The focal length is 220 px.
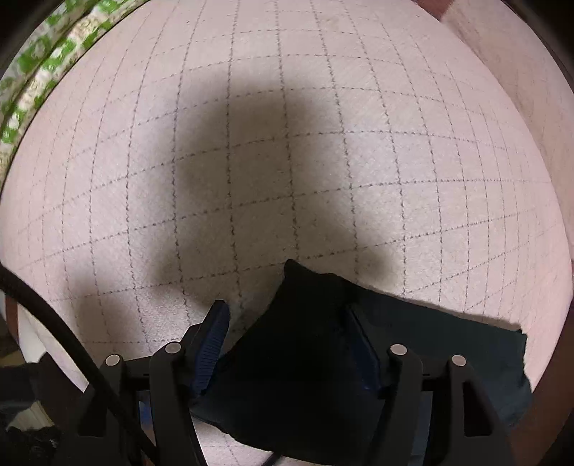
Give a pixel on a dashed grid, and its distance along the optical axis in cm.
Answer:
(287,143), 10.9 cm

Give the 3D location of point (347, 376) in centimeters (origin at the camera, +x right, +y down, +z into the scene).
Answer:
(3.8, 7.8, 11.2)

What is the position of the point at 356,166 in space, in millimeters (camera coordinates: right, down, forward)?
(40, -45, 112)

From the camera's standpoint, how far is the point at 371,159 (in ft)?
0.369

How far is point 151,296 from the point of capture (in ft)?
0.352

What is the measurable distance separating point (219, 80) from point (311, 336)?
16.4 cm

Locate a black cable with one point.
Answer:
(54, 315)

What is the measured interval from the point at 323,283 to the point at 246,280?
1.58 inches

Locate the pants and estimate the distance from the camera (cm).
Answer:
(305, 358), 11.3 cm

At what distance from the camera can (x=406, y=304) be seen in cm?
11.6

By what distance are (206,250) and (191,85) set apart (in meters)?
0.107

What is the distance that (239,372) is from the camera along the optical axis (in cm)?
11.2

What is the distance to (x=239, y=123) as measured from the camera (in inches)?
4.23

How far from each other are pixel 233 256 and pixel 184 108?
96 millimetres

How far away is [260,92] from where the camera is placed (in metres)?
0.107

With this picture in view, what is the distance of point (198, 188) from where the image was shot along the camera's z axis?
10.8 centimetres

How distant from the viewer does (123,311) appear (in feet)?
0.346
